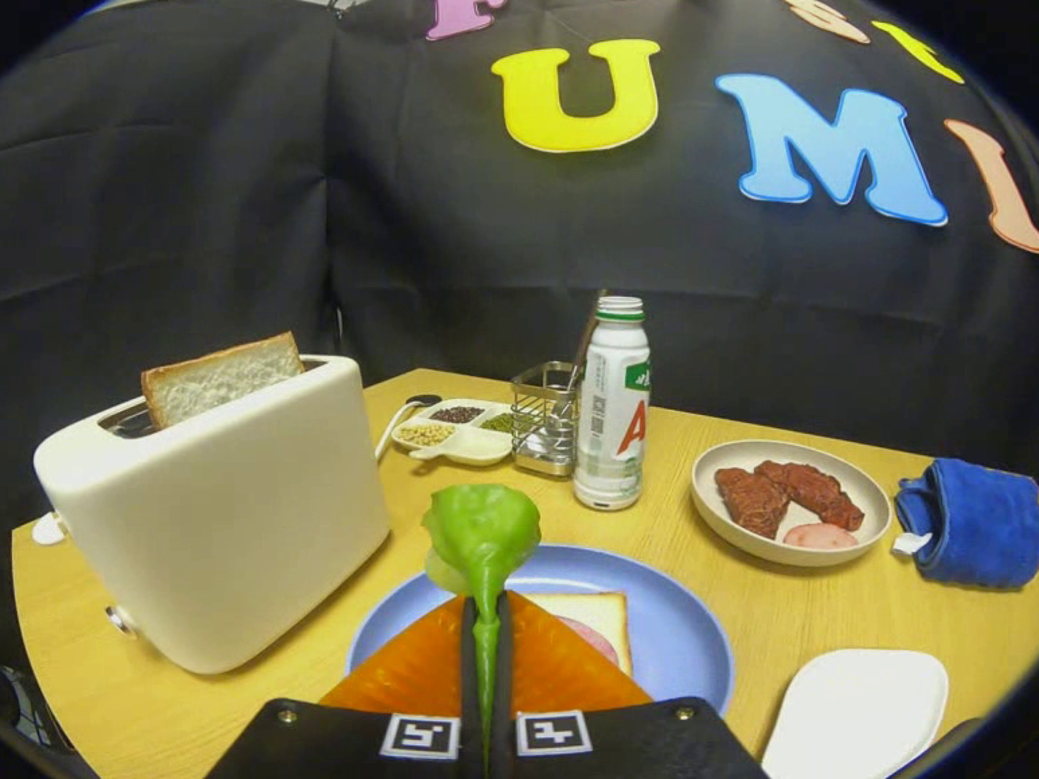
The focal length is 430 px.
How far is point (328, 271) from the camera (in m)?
0.869
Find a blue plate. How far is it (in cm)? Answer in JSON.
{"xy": [679, 631], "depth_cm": 21.0}
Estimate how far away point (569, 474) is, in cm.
43.2
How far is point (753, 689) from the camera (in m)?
0.159
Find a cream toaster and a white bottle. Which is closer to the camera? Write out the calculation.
Cream toaster: pixel (221, 517), depth ≈ 18.3 cm
White bottle: pixel (612, 410), depth ≈ 33.4 cm
Depths: 18.3 < 33.4
Closer: cream toaster
